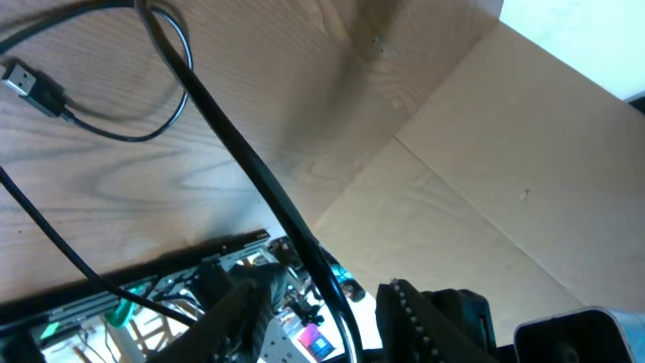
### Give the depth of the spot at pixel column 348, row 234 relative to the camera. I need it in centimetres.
Somewhere near 102.3 cm.

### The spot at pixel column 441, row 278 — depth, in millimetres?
It's about 922 mm away.

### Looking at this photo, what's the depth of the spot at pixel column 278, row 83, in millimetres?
Looks like 367 mm.

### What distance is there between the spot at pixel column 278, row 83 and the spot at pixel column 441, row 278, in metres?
Close to 0.776 m.

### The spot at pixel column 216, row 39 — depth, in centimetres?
It's 26.2 cm away.

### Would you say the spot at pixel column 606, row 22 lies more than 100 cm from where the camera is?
No.

